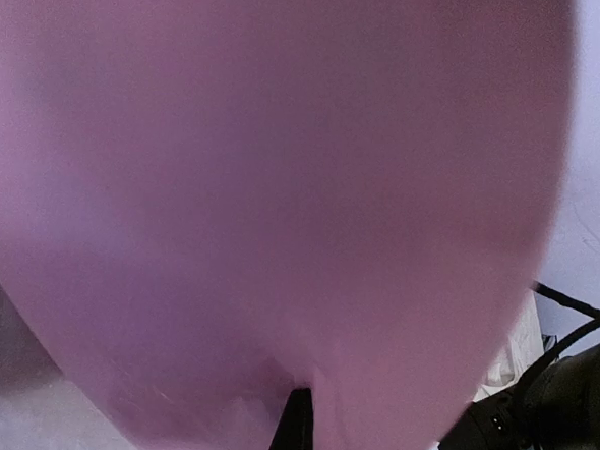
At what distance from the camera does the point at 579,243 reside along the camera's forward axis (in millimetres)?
487

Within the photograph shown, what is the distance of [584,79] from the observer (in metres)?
0.42

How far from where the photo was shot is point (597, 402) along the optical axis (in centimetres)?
9.6

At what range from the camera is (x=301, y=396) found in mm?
86

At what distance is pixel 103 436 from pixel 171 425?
0.07 metres

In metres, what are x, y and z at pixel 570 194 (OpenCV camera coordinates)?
(0.453, -0.051, 0.485)

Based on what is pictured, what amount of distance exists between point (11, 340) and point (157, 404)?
0.09 metres

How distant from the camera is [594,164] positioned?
0.44 meters

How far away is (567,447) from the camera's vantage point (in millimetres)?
105

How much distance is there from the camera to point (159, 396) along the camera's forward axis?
10.5 cm

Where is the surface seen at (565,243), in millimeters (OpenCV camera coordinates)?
(461, 33, 505)

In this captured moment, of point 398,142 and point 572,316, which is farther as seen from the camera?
point 572,316

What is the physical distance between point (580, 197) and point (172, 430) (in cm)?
64.0

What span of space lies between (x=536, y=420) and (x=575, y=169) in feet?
1.70

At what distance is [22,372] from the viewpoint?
0.395ft

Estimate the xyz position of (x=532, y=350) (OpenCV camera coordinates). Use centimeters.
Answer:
(35.5, 19.3, 44.8)

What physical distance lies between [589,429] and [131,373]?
0.581 feet

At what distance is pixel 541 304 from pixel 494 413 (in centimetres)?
54.9

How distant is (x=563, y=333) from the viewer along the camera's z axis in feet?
1.73
